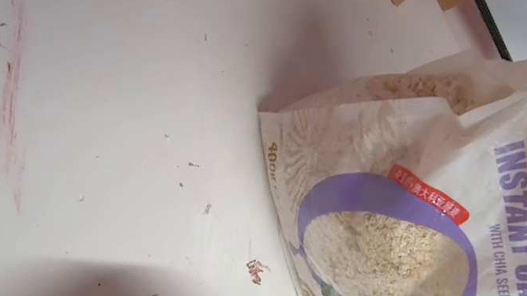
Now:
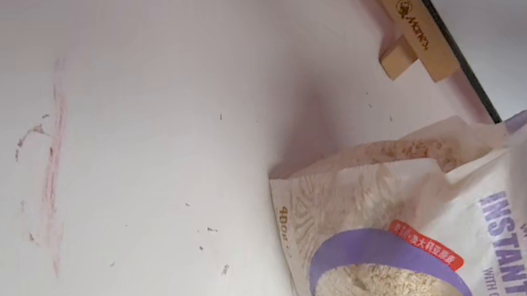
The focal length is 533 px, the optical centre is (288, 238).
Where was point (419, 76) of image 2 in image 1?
[427, 2]
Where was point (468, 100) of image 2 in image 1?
[476, 33]
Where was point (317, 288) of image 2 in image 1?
[305, 234]
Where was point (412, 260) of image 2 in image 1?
[412, 211]
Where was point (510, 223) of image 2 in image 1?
[524, 179]
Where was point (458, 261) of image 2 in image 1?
[463, 215]
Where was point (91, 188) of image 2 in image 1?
[57, 112]
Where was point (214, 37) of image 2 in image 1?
out of view
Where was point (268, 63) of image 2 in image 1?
out of view
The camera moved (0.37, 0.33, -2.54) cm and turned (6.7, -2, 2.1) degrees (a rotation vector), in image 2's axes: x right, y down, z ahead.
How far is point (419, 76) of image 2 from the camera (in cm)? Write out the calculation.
Match in image 1: (427, 2)
Lens distortion: small, but non-square pixels can throw off triangulation
Depth ≈ 44.4 cm
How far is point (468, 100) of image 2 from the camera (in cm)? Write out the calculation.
Match in image 1: (476, 33)
Lens distortion: small, but non-square pixels can throw off triangulation
Depth ≈ 47.8 cm
